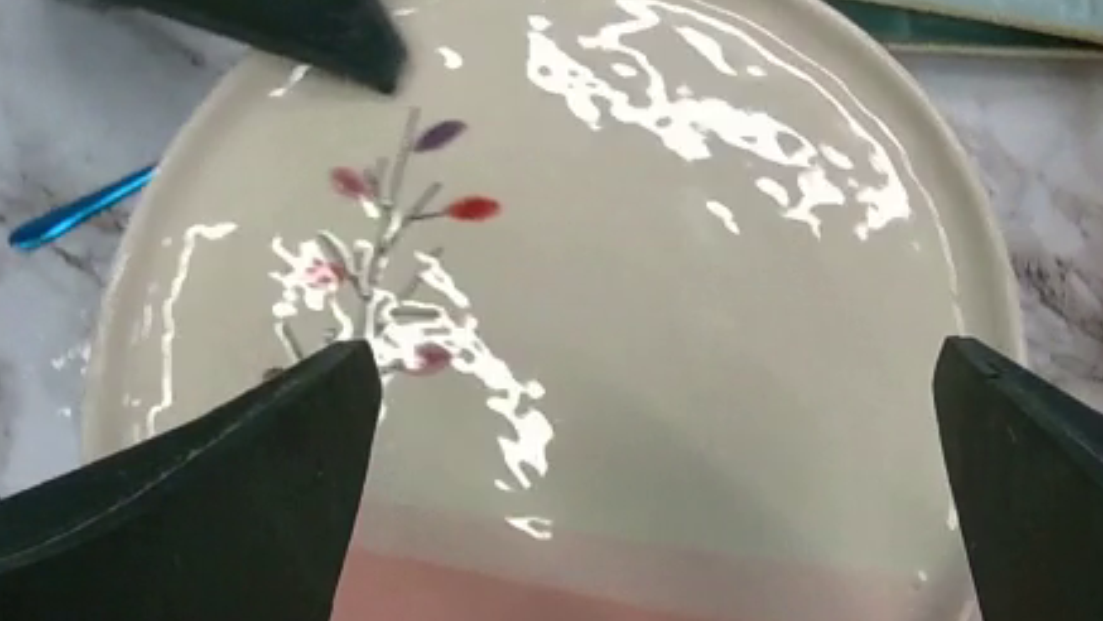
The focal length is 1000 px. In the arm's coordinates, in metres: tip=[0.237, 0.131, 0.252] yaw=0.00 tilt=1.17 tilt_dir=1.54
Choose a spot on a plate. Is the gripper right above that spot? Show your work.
Plate: at (637, 304)
Where the gripper would land: (643, 423)
Gap right in the image ≈ -0.001 m
Gap up in the image ≈ 0.028 m
Image right, in the arm's axes = (cos(yaw), sin(yaw)) = (cos(0.00), sin(0.00)) = (1.000, 0.000)
Image up, in the arm's axes = (-sin(yaw), cos(yaw)) = (0.000, 1.000)
Move = gap right · image right + gap up · image up = -0.001 · (1.000, 0.000) + 0.028 · (0.000, 1.000) = (-0.001, 0.028) m
Goal = tip + move = (0.237, 0.131) + (-0.001, 0.028) = (0.236, 0.159) m
Distance to move = √((-0.001)² + 0.028²) = 0.028 m
Lined up (within 0.02 m)? 0.028 ≥ 0.02, so no
